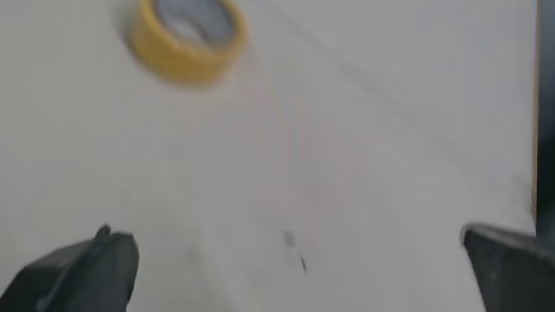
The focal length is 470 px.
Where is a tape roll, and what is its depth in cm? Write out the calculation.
Pixel: (189, 30)
Opposite edges: (141, 0), (232, 61)
Size in the image = sqrt((232 - 141)^2 + (61 - 0)^2) = 110 px
True size ≈ 4.5 cm
Depth = focal length * true size / size in the image = 470 * 4.5 / 110 = 19.2 cm
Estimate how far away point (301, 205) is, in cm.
20.0
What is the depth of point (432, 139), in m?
0.272
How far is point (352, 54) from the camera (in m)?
0.272
